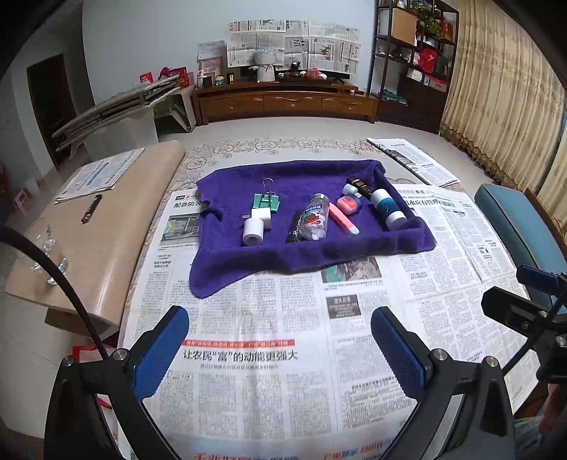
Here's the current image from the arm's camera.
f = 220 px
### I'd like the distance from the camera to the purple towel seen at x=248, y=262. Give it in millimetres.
278 millimetres

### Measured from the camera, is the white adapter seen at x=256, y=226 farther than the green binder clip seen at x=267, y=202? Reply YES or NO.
NO

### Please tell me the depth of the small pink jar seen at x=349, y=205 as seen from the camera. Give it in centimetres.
34.6 centimetres

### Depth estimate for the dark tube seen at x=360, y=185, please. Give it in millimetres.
400 millimetres

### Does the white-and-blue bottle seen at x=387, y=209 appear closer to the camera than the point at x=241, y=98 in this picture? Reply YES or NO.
YES

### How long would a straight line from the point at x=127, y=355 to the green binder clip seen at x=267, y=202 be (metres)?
0.321 metres

